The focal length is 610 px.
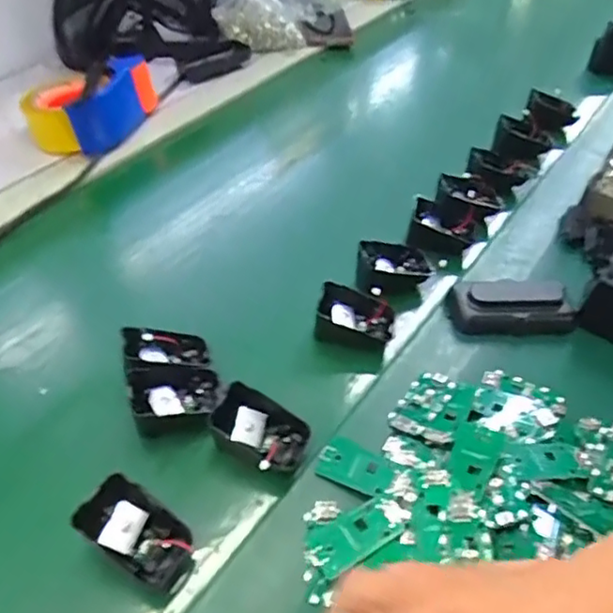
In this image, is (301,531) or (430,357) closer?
(301,531)

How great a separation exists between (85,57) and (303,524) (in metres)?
0.728

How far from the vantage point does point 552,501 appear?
0.393 metres

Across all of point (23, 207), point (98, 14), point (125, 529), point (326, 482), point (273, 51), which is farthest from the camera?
point (273, 51)

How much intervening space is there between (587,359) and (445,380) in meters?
0.138

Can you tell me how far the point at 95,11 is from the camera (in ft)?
2.801

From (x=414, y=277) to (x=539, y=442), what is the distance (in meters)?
0.183

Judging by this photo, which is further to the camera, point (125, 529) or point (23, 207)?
point (23, 207)

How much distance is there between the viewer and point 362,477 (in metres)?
0.423

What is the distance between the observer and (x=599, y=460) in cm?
42.6

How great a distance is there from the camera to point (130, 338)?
0.468m

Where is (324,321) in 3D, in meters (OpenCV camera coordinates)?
(0.015, 0.012, 0.502)

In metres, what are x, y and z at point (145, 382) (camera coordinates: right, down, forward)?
(-0.119, 0.056, 0.450)

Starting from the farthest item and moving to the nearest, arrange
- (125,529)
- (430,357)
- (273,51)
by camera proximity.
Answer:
(273,51), (430,357), (125,529)

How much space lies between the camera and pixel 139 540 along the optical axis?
1.270 ft

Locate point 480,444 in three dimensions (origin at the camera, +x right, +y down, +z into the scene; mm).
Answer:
(123, 98, 432)

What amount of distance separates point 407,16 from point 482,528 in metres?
1.092

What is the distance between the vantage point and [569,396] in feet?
1.727

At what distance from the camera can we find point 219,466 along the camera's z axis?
1.486ft

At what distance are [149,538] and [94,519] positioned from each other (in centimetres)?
3.7

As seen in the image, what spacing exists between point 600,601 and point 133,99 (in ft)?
2.259

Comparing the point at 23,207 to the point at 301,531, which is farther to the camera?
the point at 23,207

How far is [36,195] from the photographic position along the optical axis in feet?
2.180
